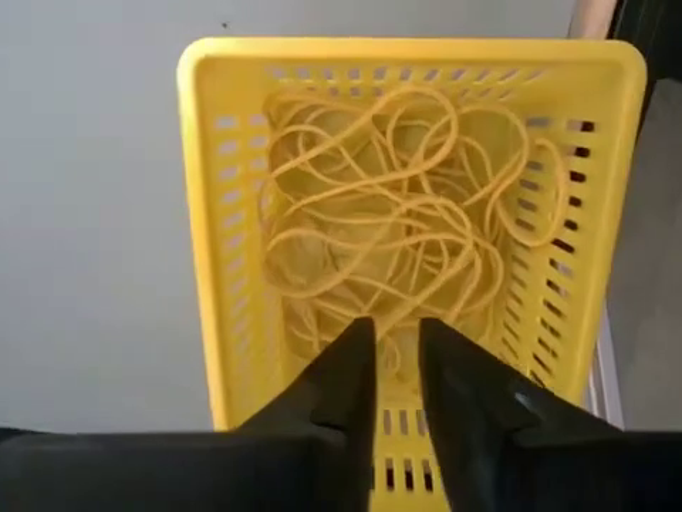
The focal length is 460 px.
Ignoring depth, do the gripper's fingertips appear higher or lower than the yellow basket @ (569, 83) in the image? Lower.
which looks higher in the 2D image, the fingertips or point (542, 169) Point (542, 169).
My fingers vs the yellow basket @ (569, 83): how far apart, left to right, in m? Right: 0.047 metres.
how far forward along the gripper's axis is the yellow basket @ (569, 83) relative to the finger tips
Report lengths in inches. 1.3 inches.
